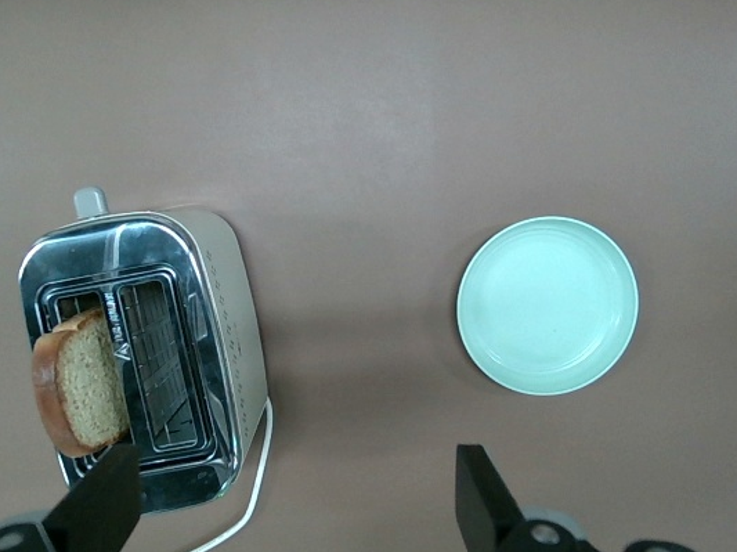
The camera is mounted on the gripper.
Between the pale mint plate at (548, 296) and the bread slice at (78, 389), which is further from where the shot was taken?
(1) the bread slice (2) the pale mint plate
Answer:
2
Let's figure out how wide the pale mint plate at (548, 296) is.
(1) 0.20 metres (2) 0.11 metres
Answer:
1
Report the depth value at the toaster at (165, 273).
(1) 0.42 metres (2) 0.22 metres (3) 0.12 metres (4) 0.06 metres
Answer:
1
